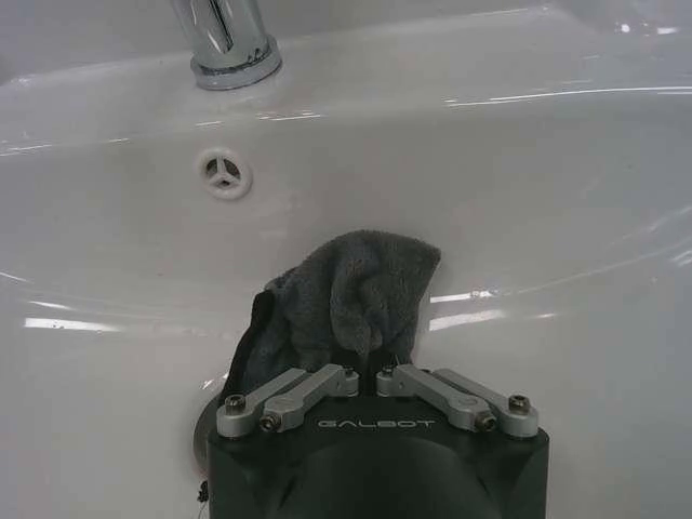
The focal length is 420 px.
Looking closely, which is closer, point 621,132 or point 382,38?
point 621,132

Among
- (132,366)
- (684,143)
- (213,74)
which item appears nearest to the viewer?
(684,143)

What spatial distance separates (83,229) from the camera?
231 millimetres

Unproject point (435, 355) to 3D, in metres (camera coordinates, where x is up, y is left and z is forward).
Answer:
(-0.048, -0.050, 0.219)

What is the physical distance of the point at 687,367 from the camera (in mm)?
201

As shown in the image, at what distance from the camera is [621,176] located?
7.29 inches

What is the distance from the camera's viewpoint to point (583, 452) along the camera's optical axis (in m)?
0.184

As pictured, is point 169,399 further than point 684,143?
Yes

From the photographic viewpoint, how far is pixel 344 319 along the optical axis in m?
0.183

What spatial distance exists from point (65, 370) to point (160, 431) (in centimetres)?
7.4

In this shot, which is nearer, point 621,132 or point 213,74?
point 621,132

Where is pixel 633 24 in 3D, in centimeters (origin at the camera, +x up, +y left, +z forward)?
(10.8, -13.3, 18.8)

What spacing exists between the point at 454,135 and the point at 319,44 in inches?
3.77

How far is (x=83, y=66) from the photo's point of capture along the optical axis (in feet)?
0.833

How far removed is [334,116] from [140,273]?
0.484ft

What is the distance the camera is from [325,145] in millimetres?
193

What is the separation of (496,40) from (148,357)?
25.5 centimetres

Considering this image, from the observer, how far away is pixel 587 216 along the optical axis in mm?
199

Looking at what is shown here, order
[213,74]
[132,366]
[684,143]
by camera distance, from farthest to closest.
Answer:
1. [132,366]
2. [213,74]
3. [684,143]

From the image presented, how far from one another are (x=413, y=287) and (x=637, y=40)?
5.79 inches

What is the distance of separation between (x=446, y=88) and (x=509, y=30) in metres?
0.054

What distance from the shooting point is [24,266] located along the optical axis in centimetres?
24.4

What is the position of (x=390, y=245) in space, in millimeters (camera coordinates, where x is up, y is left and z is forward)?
(8, -24, 197)
